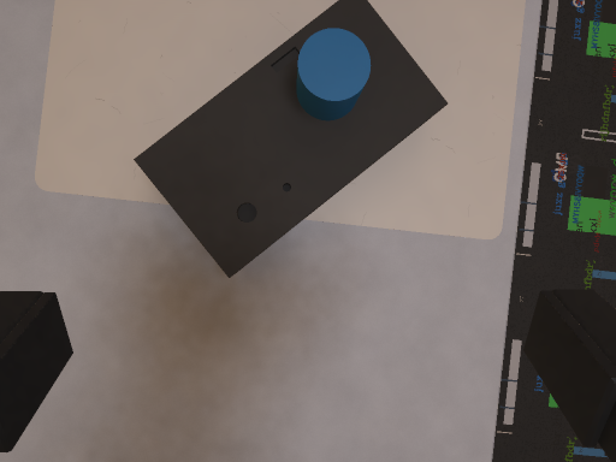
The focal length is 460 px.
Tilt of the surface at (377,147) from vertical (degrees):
90 degrees
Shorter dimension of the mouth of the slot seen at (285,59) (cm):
0.6cm
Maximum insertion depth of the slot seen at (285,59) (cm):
0.4cm
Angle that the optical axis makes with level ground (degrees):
87 degrees
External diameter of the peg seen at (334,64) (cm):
3.9cm
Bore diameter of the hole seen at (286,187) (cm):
0.5cm
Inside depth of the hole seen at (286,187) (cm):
0.8cm
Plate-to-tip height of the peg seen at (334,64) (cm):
4.3cm
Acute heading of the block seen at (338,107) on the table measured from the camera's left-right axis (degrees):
39 degrees
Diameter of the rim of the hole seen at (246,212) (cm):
1.2cm
